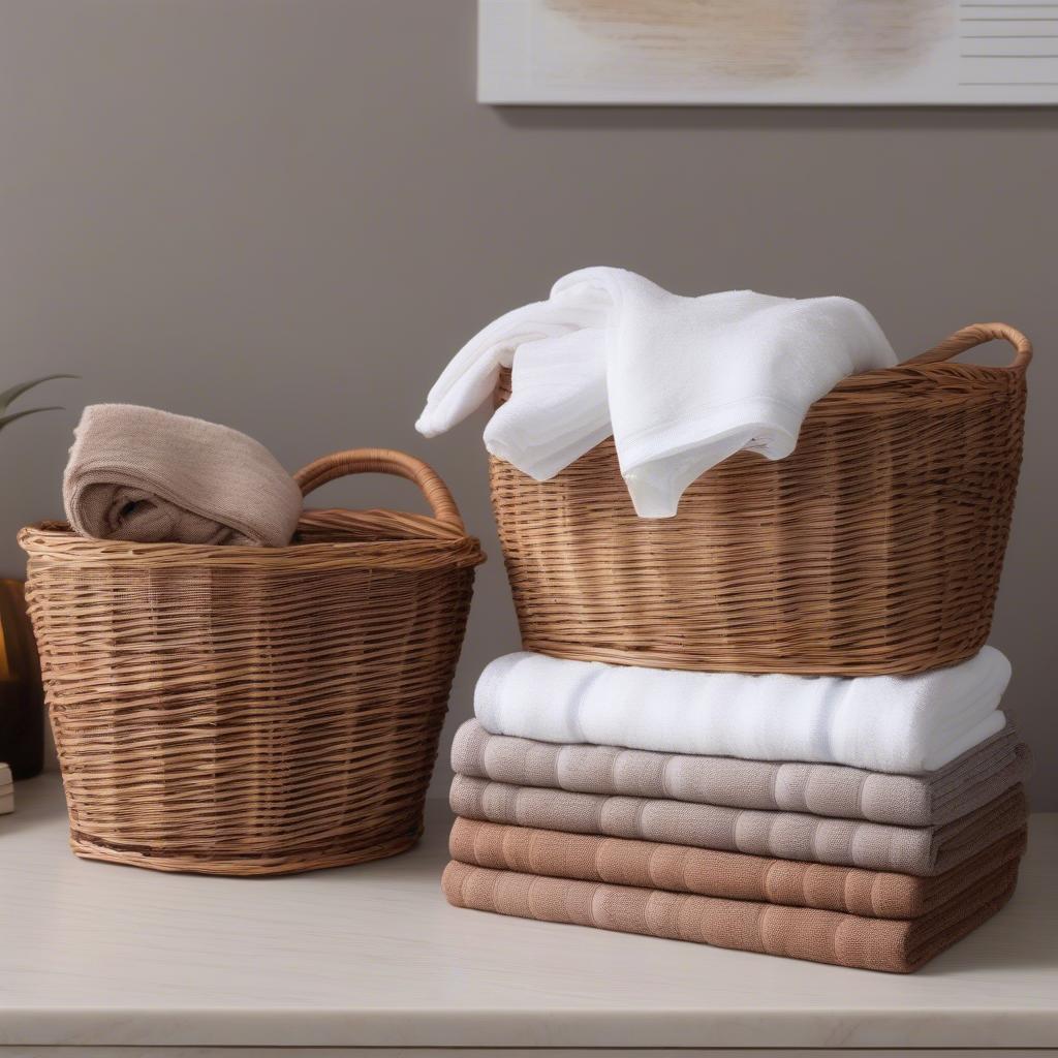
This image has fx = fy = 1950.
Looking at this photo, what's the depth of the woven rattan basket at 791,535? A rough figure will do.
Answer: 126cm.
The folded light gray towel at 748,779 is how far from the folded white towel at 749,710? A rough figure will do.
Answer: 4cm.
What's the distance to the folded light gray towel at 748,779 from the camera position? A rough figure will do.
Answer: 124cm.
